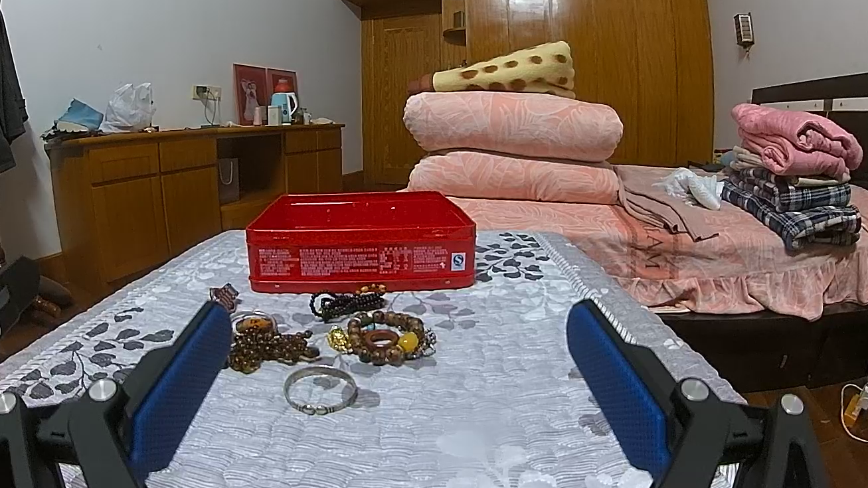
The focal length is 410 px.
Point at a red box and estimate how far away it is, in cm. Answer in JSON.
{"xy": [407, 242], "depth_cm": 41.5}
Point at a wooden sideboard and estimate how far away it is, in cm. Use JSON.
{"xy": [138, 200], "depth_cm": 151.0}
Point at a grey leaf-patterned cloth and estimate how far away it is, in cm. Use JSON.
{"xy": [473, 485], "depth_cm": 16.2}
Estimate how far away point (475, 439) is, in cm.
19.8
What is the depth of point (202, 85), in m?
2.352
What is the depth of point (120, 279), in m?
1.422
